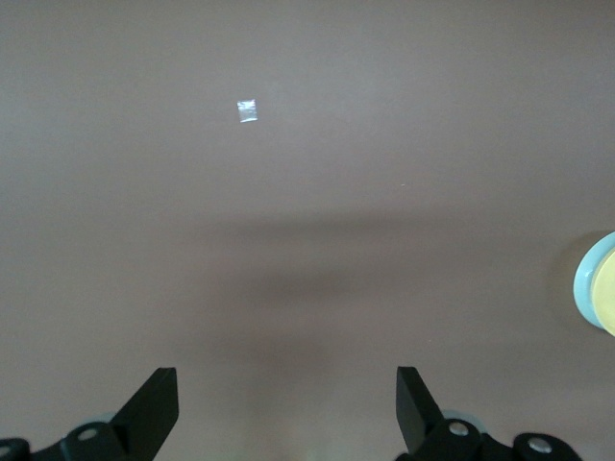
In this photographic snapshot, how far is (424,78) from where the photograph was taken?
1.756 ft

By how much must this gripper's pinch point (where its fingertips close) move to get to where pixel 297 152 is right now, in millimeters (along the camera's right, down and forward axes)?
(-9, -187, 398)

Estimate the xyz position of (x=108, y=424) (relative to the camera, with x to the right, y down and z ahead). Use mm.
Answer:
(-60, 56, 109)

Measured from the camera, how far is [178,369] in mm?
650

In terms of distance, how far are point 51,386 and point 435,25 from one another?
2.852 ft

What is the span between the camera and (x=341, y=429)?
67.1cm

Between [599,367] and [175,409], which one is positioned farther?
[599,367]

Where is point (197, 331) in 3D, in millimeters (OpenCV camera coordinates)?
(-193, 166, 633)

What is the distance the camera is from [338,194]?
0.58m

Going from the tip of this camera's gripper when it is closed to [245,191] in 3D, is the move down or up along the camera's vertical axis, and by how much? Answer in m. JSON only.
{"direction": "up", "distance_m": 0.129}

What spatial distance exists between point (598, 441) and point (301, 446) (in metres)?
0.53

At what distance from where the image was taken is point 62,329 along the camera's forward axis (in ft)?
2.09

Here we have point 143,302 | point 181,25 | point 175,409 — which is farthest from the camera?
point 143,302

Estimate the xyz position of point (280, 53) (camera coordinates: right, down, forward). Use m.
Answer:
(-0.044, -0.260, 0.532)

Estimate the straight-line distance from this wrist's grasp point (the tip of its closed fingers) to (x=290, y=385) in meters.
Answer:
0.53

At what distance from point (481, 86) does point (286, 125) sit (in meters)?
0.29

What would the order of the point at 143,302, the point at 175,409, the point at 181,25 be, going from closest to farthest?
the point at 175,409 < the point at 181,25 < the point at 143,302

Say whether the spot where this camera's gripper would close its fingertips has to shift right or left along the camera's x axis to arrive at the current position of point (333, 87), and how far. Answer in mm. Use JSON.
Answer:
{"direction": "right", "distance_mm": 44}

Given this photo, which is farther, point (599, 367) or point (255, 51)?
point (599, 367)

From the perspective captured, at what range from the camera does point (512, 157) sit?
1.829 ft

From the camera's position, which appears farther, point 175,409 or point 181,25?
point 181,25

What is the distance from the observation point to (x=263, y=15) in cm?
52.1

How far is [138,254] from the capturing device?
23.78 inches

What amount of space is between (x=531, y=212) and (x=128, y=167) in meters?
0.63

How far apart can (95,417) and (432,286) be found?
64.8 cm

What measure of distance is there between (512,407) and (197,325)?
1.875 ft

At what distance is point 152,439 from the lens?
12.9 cm
